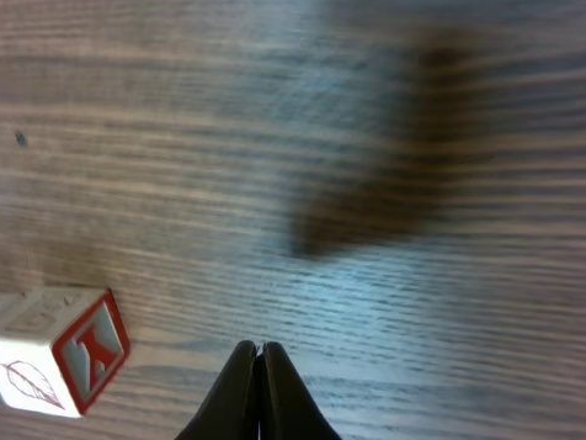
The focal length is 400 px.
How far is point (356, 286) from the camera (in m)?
0.112
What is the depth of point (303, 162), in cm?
10.2
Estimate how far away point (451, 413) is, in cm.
12.1
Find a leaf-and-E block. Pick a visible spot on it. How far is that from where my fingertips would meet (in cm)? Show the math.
Where the fingertips would meet: at (256, 363), depth ≈ 9.5 cm
Leaf-and-E block: at (54, 346), depth ≈ 11.5 cm
Ahead = object depth - fingertip depth = 11.5 - 9.5 = 2.0 cm
Right of the fingertips ≈ -5.9 cm
Down from the fingertips ≈ 0.3 cm
Distance = √(ahead² + right² + down²) = √(2.0² + (-5.9)² + 0.3²) = 6.2 cm
